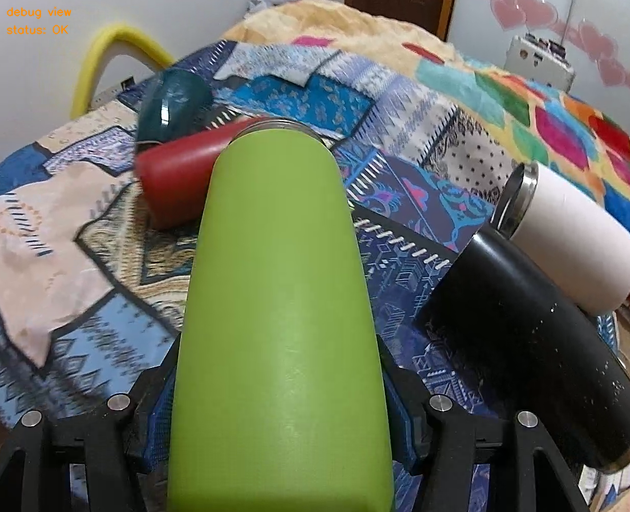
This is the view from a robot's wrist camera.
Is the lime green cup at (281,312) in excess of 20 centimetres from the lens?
no

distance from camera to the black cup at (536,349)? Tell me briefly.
The black cup at (536,349) sits about 13.5 centimetres away.

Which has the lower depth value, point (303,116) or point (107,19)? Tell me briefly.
That's point (303,116).

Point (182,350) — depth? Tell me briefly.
Approximately 8.3 centimetres.

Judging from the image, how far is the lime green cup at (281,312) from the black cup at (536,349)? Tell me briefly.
Straight line: 14.6 centimetres.

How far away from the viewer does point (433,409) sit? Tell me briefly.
Roughly 7.1 centimetres.

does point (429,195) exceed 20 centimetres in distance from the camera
yes

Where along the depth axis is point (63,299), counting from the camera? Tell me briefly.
I'd estimate 16.2 centimetres.

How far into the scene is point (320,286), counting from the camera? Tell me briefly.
Somewhere near 8.7 centimetres.

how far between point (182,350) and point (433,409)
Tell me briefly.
About 7.2 centimetres apart.

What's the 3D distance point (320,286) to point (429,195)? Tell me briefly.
That's roughly 22.5 centimetres.

